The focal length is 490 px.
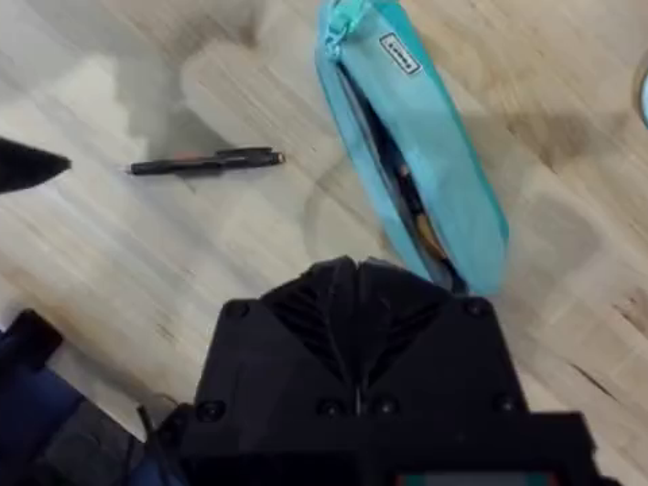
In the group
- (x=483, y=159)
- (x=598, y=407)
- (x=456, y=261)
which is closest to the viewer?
(x=456, y=261)

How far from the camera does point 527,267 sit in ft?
1.333

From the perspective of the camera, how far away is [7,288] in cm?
48.4

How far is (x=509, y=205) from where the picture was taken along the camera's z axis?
396mm

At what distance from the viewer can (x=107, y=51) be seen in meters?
0.415

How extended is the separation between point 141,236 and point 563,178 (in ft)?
1.194

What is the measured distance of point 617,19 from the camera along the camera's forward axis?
1.154 ft

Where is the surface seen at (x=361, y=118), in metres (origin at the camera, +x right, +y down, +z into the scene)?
(0.023, -0.078, 0.304)

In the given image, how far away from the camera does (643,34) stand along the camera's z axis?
351 mm

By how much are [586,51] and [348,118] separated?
0.192 m

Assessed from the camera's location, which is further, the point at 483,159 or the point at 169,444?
the point at 169,444

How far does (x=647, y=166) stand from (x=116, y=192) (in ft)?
1.448

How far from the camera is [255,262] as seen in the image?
44.2 cm

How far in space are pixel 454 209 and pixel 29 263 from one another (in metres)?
0.391

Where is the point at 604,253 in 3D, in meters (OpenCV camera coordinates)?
(0.231, 0.008, 0.394)

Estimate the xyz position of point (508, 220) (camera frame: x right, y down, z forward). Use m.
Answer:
(0.152, -0.018, 0.399)

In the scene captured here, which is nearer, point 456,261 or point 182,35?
point 456,261

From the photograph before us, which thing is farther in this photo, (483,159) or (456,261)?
(483,159)

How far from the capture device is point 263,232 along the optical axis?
434 mm

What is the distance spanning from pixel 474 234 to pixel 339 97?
0.435 feet

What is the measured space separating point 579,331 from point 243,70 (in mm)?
357

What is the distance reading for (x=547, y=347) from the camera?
42.1 cm

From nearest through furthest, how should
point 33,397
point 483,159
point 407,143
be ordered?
point 407,143 → point 483,159 → point 33,397
